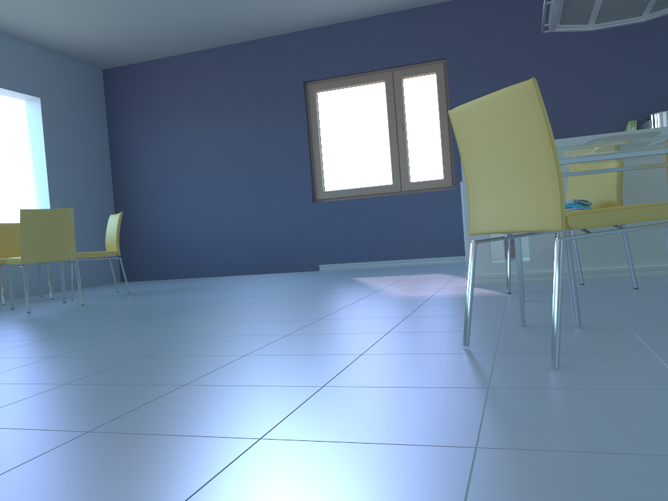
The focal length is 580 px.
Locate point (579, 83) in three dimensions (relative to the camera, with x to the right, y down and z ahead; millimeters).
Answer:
(2204, -1496, 5192)

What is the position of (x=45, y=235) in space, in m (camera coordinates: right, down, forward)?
(-2.00, -0.11, 4.00)

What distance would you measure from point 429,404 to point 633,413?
375 mm

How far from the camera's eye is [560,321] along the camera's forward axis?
1388 mm

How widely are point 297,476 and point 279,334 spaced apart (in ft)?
4.36

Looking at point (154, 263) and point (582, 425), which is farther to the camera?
point (154, 263)

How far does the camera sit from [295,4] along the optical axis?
5.32 metres

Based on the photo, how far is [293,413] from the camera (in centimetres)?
120

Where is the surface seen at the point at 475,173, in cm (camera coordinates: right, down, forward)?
(40, -22, 164)

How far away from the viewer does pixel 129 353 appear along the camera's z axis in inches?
81.2

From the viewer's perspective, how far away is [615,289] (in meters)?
2.77

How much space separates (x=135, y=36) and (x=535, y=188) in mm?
5383

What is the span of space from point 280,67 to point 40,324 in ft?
12.7

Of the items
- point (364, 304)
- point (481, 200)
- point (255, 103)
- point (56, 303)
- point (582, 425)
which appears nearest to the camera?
point (582, 425)

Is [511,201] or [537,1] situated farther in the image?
[537,1]

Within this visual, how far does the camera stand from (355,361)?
1.65m

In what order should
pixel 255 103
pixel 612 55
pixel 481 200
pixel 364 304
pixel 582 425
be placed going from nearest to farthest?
pixel 582 425 < pixel 481 200 < pixel 364 304 < pixel 612 55 < pixel 255 103

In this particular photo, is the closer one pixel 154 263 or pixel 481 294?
pixel 481 294

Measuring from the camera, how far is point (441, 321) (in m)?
2.23

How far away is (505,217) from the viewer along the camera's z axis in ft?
5.08

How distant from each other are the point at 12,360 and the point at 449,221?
4.24 m

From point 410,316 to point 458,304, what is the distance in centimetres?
37

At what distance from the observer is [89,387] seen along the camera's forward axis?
5.20ft
